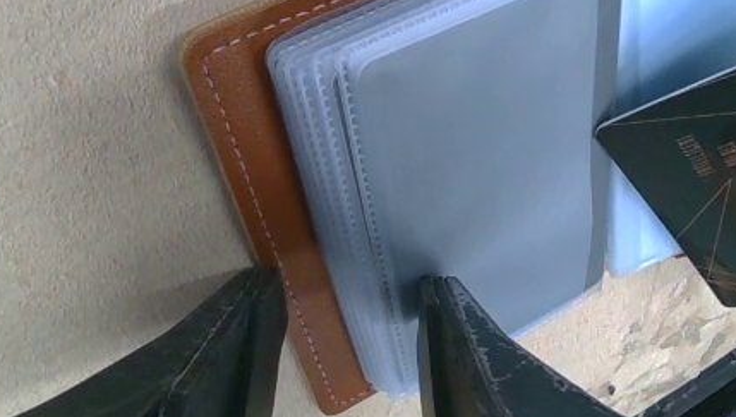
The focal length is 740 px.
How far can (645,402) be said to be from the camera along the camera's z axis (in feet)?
0.834

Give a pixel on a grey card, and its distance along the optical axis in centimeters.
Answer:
(489, 160), 13.9 centimeters

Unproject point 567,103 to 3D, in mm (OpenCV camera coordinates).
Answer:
(39, -21, 143)

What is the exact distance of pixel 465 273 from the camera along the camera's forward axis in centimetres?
15.3

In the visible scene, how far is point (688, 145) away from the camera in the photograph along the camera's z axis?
0.152m

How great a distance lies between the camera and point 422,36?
0.118m

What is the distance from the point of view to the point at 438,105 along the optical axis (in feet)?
0.415

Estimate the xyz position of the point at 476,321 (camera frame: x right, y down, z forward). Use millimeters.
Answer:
(16, 17, 110)

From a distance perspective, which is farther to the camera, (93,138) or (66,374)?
(66,374)

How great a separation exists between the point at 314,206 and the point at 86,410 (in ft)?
0.211

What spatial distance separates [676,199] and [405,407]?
0.087 metres

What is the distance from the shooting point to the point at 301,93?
0.116 meters

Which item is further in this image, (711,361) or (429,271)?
(711,361)

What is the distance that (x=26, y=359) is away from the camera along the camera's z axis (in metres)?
0.138

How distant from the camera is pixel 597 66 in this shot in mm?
142

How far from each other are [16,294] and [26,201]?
0.061 ft

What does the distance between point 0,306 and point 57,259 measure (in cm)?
1.2

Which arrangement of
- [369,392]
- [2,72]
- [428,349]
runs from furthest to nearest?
[369,392], [428,349], [2,72]
